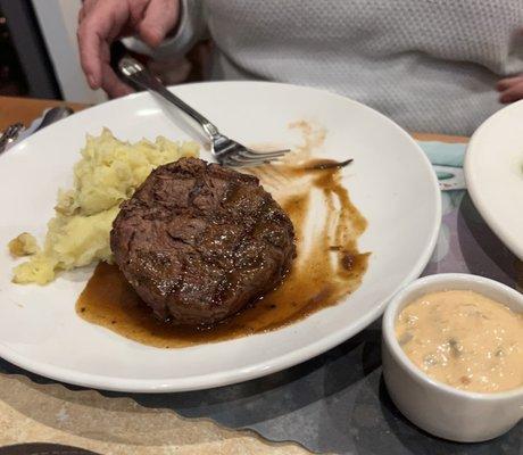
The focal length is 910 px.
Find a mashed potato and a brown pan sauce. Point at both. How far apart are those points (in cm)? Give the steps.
Mashed potato: at (96, 203), depth: about 52.0 cm
Brown pan sauce: at (285, 303), depth: about 47.8 cm
Offset in the image plane: about 11.9 cm
Depth offset = 52.0 - 47.8 = 4.2 cm
Total distance = sqrt(offset in the image plane^2 + depth offset^2) = sqrt(11.9^2 + 4.2^2) = 12.6 cm
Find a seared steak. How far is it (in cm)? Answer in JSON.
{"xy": [201, 242], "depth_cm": 47.7}
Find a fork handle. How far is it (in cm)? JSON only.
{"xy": [172, 98], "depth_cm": 60.2}
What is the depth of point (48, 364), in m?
0.44
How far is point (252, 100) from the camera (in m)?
0.60
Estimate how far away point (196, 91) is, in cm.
61.5
